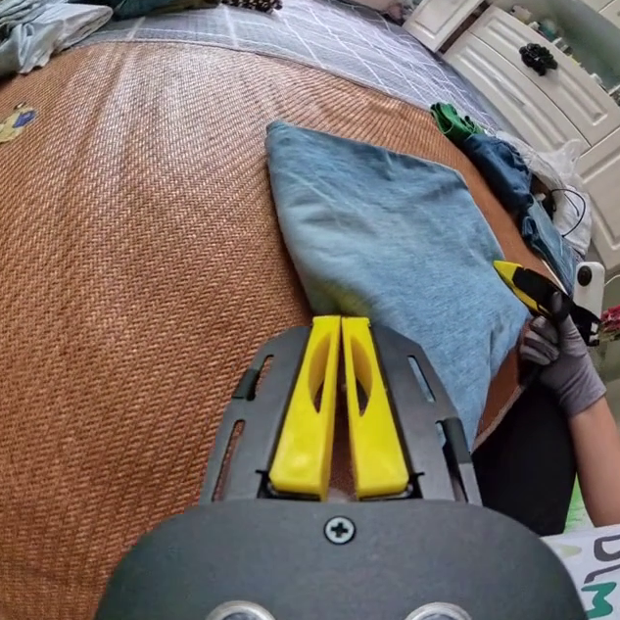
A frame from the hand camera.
* **the point at x=223, y=248 range from camera (metres):** 0.306
* **measured depth of the point at x=449, y=136 (metres):** 0.888
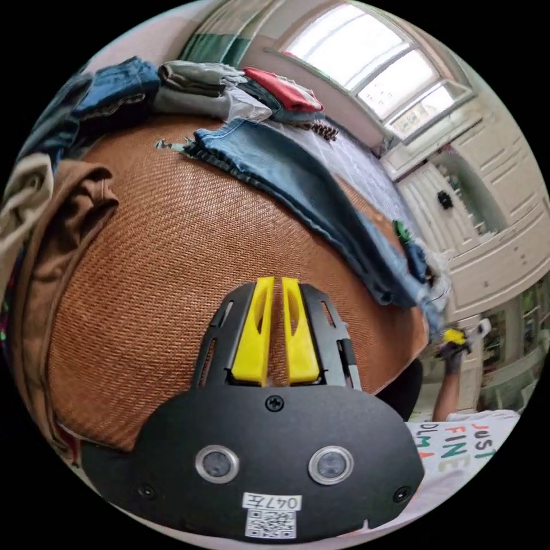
* **the point at x=382, y=154 range from camera (metres):** 2.299
* **measured depth of the point at x=181, y=299 (metres):** 0.213
